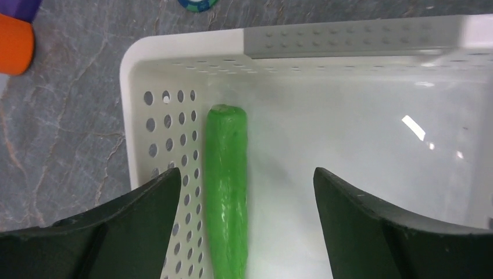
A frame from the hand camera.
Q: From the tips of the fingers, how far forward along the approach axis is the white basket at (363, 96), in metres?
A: Roughly 0.051 metres.
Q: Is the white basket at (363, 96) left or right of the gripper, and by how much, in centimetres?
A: That's 8.0 centimetres to the right.
